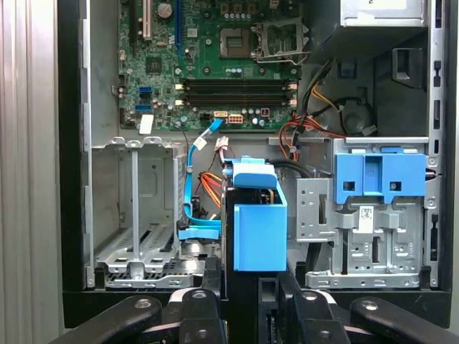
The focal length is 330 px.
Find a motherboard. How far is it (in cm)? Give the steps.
Pixel: (213, 32)
Endpoints: (120, 36), (306, 43)
Apparent size = sqrt((306 - 120)**2 + (43 - 36)**2) = 186 px
True size ~ 24.7 cm
Depth = focal length * true size / apparent size = 330 * 24.7 / 186 = 43.8 cm
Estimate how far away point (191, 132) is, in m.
0.452
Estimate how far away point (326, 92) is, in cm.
45.6
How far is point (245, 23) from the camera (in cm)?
44.3
